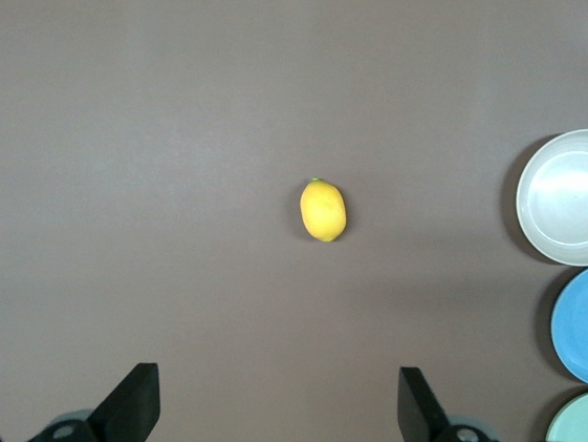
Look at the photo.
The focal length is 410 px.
How far is the spot at pixel <148, 320> from me, looking through this camera? (Unit: inches) No need to be exact. Use a full sentence. -> In this image, the depth of the spot at pixel <148, 320> is roughly 25 inches.
Can you tell how far the lemon at <324, 209> is from the camera? (Unit: inches) No need to be exact. Use a full sentence. -> In this image, the depth of the lemon at <324, 209> is roughly 22 inches.
From where this photo was taken, how far away is the beige plate at <580, 198>? (Unit: inches) No need to be exact. Use a full sentence. -> The range from the camera to the beige plate at <580, 198> is 23 inches.
how far is it the spot at pixel <264, 370> to the beige plate at <580, 198>
(Unit: inches) No need to be exact. Use a full sentence. -> The Euclidean distance from the spot at pixel <264, 370> to the beige plate at <580, 198> measures 21 inches.
Check whether the distance from the camera to the spot at pixel <471, 258> is below 40 inches. Yes or no? -> yes
The spot at pixel <548, 234> — depth? (Unit: inches) No need to be exact. Use a full sentence. -> The spot at pixel <548, 234> lies at roughly 23 inches from the camera.
what is distance of the spot at pixel <406, 224> to the camera
(Unit: inches) No need to be exact. Tell me briefly. -> The spot at pixel <406, 224> sits 24 inches from the camera.
